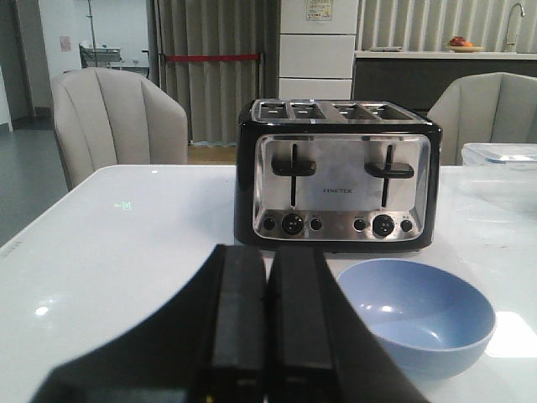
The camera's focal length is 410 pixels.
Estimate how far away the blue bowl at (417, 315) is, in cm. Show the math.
Physical size ≈ 12.9 cm
Opposite edges: (384, 259), (470, 366)
Apparent size = √((470 − 384)² + (366 − 259)²) = 137 px
Depth = focal length × physical size / apparent size = 410 × 12.9 / 137 = 38.6 cm
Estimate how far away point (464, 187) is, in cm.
80.6
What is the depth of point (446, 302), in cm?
39.5
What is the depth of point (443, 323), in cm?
39.0
